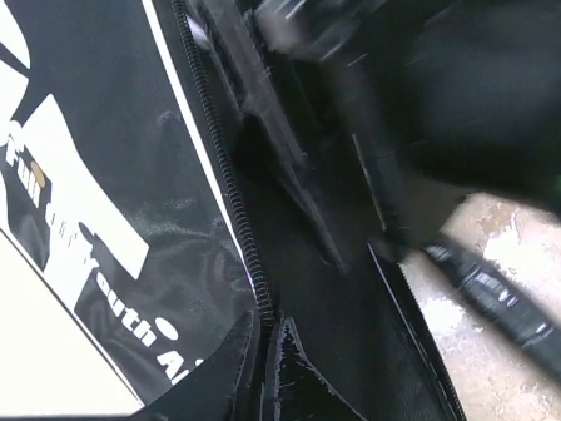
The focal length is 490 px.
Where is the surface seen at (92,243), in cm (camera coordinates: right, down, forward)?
(-8.8, 1.6, 23.0)

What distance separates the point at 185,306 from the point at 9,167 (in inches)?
5.67

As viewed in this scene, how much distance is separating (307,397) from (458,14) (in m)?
0.083

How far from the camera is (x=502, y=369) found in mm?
257

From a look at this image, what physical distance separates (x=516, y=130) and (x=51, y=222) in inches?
8.85

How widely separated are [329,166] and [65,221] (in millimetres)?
161

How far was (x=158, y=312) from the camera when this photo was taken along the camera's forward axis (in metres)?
0.201

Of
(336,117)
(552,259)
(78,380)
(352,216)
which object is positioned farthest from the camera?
(78,380)

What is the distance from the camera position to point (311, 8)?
0.099 metres

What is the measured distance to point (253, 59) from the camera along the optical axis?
11.1 cm

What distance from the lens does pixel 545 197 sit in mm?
99

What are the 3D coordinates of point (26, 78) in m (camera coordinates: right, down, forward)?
(-0.118, -0.061, 0.233)

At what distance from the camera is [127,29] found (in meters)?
0.185

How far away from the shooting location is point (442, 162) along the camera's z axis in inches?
4.43

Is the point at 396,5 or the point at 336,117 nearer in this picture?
the point at 396,5

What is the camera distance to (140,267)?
0.205 meters

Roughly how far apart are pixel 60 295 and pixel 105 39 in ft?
0.473

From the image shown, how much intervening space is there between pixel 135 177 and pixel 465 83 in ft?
0.443

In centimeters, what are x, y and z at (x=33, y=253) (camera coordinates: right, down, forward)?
(-13.8, 2.4, 27.5)

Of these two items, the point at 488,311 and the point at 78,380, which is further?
the point at 78,380

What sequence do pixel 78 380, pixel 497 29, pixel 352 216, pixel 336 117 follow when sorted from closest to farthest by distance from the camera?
pixel 497 29 → pixel 336 117 → pixel 352 216 → pixel 78 380

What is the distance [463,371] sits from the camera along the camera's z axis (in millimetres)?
259

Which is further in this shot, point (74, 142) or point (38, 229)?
point (38, 229)
